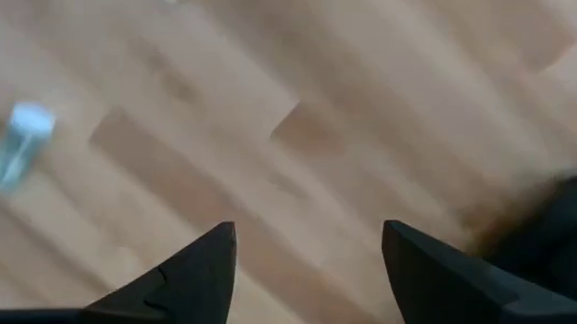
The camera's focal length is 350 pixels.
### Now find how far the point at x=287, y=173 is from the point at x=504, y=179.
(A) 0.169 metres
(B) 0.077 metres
A

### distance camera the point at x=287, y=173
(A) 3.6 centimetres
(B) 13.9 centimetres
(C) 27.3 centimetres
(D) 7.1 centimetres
C

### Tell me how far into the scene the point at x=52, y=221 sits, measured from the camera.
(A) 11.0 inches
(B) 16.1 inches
A

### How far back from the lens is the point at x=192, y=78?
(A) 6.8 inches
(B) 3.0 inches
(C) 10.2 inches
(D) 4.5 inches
C

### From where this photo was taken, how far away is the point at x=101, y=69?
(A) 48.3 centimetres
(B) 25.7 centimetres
B

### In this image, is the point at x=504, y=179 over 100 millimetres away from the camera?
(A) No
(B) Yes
B

